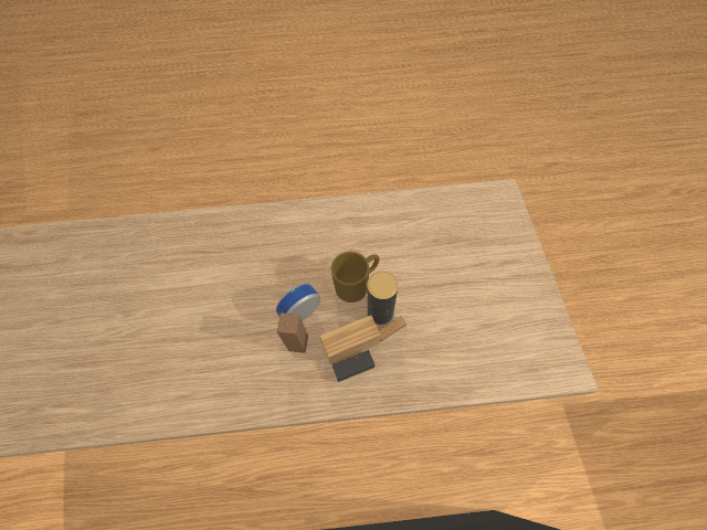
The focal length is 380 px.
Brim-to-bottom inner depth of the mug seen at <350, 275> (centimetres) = 8.3
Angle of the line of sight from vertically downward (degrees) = 29
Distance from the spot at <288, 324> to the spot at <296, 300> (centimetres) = 6.4
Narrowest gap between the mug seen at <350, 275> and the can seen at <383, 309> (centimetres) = 1.9
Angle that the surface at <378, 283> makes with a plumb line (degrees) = 90
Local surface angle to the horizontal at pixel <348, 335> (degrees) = 0
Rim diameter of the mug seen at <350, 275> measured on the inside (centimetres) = 6.5
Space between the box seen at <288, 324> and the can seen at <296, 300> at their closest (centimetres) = 0.8
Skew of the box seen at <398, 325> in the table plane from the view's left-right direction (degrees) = 33
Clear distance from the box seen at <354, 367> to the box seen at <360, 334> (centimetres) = 0.6
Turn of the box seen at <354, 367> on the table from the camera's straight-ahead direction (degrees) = 72
